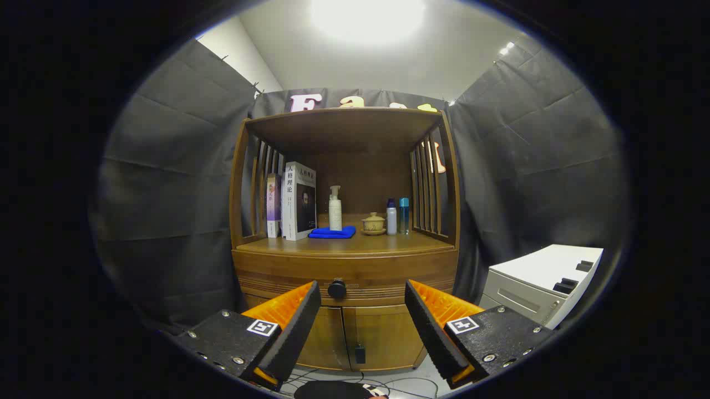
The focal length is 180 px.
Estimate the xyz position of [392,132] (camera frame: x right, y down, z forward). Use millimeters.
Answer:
(100, -268, 519)

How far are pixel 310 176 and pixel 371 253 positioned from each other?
40.7cm

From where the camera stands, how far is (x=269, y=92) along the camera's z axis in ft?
4.032

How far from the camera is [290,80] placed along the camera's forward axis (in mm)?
1649

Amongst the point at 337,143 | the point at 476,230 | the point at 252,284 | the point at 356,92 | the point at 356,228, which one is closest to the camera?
the point at 252,284

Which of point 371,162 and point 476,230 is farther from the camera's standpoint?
point 476,230

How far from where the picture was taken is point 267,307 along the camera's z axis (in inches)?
3.51

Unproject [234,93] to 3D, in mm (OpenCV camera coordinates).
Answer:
(-966, -993, 847)

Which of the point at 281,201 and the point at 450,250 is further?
the point at 281,201

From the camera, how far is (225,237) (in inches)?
31.57

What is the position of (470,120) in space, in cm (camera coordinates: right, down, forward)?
(89.7, -80.8, 111.7)

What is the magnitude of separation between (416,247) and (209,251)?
3.256ft

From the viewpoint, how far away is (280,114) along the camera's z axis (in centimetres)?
38.6

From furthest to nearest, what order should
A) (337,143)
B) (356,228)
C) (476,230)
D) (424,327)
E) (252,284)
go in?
1. (476,230)
2. (356,228)
3. (337,143)
4. (252,284)
5. (424,327)

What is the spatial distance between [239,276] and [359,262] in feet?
0.990

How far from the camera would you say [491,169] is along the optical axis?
38.42 inches

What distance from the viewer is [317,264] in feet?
1.156

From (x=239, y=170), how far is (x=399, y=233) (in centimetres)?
55.5

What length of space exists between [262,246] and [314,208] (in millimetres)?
288

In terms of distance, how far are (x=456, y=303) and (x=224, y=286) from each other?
1.128 metres

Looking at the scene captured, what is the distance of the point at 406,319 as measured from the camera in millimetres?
345

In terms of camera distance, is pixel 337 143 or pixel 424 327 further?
pixel 337 143

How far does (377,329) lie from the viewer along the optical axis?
1.130 feet
